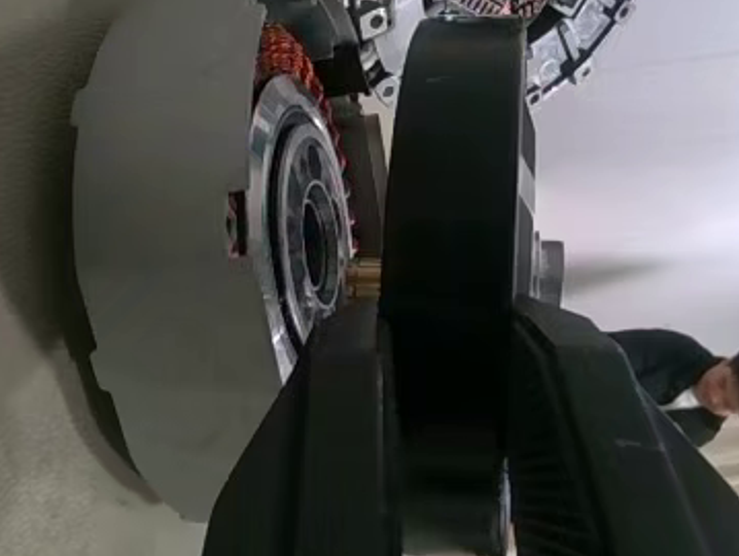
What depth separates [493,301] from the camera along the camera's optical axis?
90 millimetres

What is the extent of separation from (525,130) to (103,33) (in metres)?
0.06

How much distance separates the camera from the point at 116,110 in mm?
110

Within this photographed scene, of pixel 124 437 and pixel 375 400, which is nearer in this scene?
pixel 375 400

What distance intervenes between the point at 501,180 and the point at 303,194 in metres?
0.05

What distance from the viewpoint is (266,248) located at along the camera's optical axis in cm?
11.5

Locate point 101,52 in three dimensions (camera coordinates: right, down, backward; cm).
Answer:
(-3.8, -3.2, -11.5)

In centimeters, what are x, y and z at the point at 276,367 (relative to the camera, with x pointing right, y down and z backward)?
(-1.2, 1.2, -11.0)

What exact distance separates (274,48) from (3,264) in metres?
0.06

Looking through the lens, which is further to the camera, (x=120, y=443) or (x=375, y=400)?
(x=120, y=443)

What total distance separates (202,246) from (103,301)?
0.02 metres

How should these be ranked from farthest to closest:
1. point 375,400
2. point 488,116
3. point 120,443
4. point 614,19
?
1. point 614,19
2. point 120,443
3. point 488,116
4. point 375,400

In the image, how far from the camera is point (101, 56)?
11.4 centimetres

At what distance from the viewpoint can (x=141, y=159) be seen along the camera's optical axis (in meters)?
0.11

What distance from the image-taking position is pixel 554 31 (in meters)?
0.19

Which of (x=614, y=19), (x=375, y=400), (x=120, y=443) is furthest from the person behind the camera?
(x=614, y=19)

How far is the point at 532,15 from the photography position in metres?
0.19

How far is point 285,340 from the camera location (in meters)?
0.12

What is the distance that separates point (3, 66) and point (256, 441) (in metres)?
0.06

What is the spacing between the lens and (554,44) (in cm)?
19.3

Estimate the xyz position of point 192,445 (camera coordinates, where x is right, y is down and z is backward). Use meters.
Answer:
(-0.026, 0.024, -0.119)

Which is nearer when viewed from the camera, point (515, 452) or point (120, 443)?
point (515, 452)

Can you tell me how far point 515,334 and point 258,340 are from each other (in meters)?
0.04
